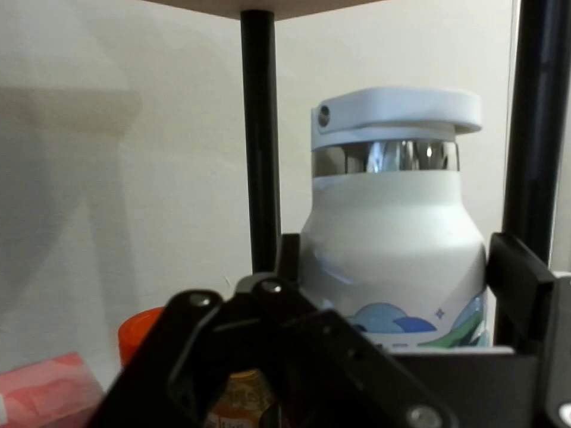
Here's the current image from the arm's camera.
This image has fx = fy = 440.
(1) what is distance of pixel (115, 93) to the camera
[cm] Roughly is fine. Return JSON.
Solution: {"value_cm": 45}
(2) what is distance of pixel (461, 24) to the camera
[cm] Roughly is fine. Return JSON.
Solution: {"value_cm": 100}
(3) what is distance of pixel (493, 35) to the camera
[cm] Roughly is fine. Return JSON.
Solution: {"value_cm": 116}
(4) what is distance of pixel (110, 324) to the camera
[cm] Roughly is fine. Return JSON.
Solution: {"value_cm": 47}
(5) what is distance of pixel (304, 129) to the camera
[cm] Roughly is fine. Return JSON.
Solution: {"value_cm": 66}
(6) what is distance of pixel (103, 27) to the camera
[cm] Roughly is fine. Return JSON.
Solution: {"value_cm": 43}
